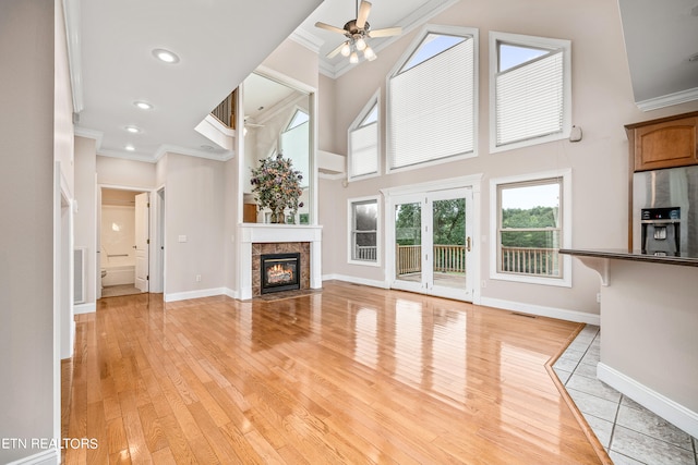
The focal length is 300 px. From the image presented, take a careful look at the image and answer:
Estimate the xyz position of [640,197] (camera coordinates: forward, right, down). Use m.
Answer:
(3.42, 3.35, -0.40)

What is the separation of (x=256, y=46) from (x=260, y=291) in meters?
4.29

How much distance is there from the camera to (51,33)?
62.1 inches

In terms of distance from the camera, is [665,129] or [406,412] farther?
[665,129]

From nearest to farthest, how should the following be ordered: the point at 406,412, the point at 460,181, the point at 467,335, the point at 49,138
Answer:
the point at 49,138, the point at 406,412, the point at 467,335, the point at 460,181

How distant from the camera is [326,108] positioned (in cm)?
812

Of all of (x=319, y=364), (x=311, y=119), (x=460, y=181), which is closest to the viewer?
(x=319, y=364)

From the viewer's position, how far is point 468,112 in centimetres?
541

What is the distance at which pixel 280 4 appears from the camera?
213 centimetres

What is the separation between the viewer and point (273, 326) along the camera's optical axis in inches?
157

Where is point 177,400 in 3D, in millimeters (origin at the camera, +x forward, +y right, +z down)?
(2199, -1266, 1238)

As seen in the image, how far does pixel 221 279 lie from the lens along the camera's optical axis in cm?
611

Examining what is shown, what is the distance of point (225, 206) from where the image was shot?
6.09 metres

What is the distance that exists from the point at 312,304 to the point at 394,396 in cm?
312

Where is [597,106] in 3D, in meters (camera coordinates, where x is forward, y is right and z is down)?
(3.97, 3.30, -1.68)

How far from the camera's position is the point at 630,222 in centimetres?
352

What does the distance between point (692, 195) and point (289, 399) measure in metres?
4.39

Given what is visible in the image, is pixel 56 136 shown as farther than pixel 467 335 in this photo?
No

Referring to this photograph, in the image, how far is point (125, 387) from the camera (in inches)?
94.6

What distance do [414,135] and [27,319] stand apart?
6149 millimetres

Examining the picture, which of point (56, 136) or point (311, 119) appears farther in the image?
point (311, 119)

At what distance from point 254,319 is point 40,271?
9.76ft

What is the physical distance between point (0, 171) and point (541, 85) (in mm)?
5860
